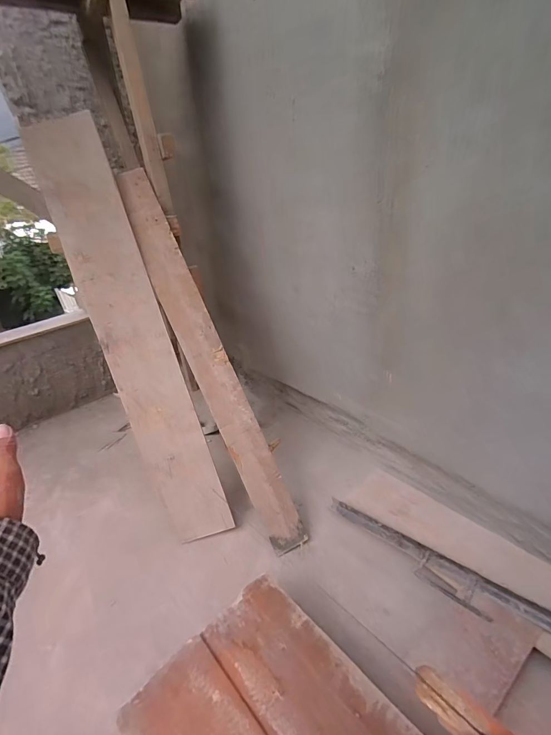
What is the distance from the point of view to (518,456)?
0.882 metres

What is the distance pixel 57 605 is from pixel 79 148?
1.212m

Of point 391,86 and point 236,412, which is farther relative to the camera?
point 236,412

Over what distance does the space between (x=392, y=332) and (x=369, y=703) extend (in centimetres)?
82.7

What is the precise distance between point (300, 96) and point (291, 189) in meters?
0.233

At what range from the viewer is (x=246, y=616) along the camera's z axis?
0.798 m

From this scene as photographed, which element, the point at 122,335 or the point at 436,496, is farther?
the point at 436,496

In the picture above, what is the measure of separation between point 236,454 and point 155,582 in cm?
41.5

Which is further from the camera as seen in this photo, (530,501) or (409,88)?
(530,501)

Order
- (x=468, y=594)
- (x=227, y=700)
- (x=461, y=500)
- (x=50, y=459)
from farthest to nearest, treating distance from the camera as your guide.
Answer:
(x=50, y=459) > (x=461, y=500) > (x=468, y=594) > (x=227, y=700)

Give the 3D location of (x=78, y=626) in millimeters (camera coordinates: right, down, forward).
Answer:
(-505, 663, 917)

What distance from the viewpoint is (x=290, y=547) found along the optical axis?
1032mm

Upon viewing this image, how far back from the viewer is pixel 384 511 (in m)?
1.118

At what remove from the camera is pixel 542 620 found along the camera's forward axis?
0.761 meters

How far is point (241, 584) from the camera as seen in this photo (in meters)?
0.964

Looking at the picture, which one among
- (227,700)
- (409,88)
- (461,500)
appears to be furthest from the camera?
(461,500)

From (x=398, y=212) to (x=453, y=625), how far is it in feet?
3.147

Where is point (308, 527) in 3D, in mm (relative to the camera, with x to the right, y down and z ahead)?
(99, 479, 1077)

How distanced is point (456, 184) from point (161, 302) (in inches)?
30.26

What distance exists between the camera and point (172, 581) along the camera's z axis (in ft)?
3.263

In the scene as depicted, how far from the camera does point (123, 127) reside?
3.620 feet

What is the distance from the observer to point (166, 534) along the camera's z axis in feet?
3.636

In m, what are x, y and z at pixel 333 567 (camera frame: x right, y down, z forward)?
(0.160, 0.548, 0.986)
